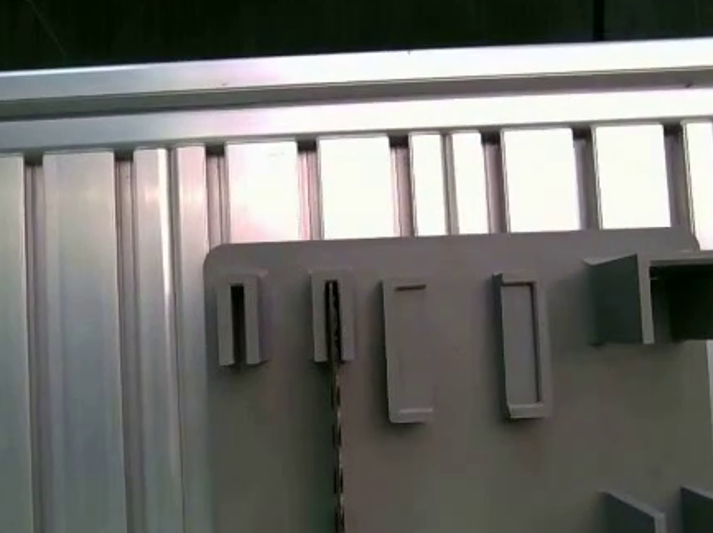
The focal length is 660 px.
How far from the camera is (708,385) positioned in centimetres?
27.9

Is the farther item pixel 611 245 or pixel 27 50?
pixel 27 50

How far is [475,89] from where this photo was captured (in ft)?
0.959

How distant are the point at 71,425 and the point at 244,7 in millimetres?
1005

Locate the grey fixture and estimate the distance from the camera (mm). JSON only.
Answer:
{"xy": [489, 474], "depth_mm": 268}

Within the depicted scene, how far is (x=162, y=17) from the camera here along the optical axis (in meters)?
1.114

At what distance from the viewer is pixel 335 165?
0.926 ft

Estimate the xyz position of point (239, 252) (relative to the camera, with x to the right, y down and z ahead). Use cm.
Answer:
(-4.8, -0.6, 26.8)

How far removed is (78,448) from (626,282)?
22.8cm

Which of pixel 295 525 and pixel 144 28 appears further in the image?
pixel 144 28

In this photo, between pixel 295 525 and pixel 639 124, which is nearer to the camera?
pixel 295 525

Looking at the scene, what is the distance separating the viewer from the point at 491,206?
0.287 m

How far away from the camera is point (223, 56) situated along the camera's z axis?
3.664 feet

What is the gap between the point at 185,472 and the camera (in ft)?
0.865

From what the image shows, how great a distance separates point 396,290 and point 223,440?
93mm

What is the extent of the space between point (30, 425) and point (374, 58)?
0.214 m

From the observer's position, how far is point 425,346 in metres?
0.263

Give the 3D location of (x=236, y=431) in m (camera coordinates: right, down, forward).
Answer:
(-0.049, 0.068, 0.261)
